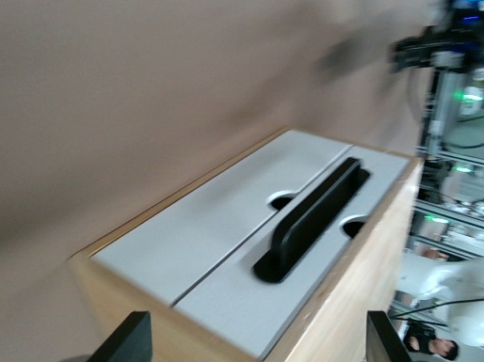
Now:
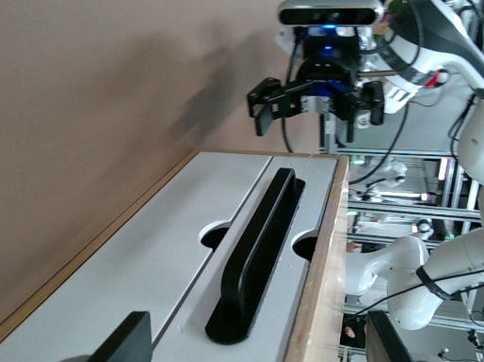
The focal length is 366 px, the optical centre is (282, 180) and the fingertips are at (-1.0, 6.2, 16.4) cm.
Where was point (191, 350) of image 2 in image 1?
[239, 279]
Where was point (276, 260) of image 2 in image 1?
[322, 232]
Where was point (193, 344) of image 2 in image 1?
[241, 275]
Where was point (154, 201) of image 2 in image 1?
[241, 164]
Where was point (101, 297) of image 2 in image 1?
[186, 226]
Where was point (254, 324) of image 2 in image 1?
[289, 275]
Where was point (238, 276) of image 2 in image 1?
[283, 234]
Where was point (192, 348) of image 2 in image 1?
[240, 278]
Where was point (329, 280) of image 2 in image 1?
[367, 261]
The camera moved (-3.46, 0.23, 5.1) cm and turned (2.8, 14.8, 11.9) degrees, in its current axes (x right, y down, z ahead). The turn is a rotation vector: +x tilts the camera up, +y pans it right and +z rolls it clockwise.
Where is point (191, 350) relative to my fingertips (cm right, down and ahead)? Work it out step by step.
In image 1: (239, 279)
Lens distortion: small
With the camera's turn undone = (239, 279) rotated by (-2.8, -14.8, -11.9) degrees = (163, 323)
Parallax in x = 163 - 191 = -28 px
Pixels from centre = 163 - 282 = -119 px
Depth = (focal length × move right - pixels from centre × move ahead) / parallax = (366 × (-3.46) - (-119) × 5.1) / (-28) = (-1266.36 - (-606.9)) / (-28) = -659.46 / (-28) = 23.6 cm
Right of the camera = (x - centre x) × depth / focal length = (191 - 282) × 23.6 / 366 = -5.9 cm
Down from the camera = (y - centre y) × depth / focal length = (350 - 180) × 23.6 / 366 = 11.0 cm
From the fingertips = (right, down, depth) - fingertips = (-5.9, 11.0, 23.6) - (-1.0, 6.2, 16.4) = (-4.9, 4.8, 7.2) cm
If I closed now, would that point be between the fingertips? no
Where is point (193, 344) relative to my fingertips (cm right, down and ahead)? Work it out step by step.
In image 1: (241, 275)
Lens distortion: small
With the camera's turn undone = (241, 275) rotated by (-2.8, -14.8, -11.9) degrees = (164, 318)
Parallax in x = 164 - 193 = -29 px
Pixels from centre = 164 - 282 = -118 px
Depth = (focal length × move right - pixels from centre × move ahead) / parallax = (366 × (-3.46) - (-118) × 5.1) / (-29) = (-1266.36 - (-601.8)) / (-29) = -664.56 / (-29) = 22.9 cm
Right of the camera = (x - centre x) × depth / focal length = (193 - 282) × 22.9 / 366 = -5.6 cm
Down from the camera = (y - centre y) × depth / focal length = (344 - 180) × 22.9 / 366 = 10.3 cm
From the fingertips = (right, down, depth) - fingertips = (-5.6, 10.3, 22.9) - (-1.0, 6.2, 16.4) = (-4.6, 4.1, 6.5) cm
If I closed now, would that point be between the fingertips? no
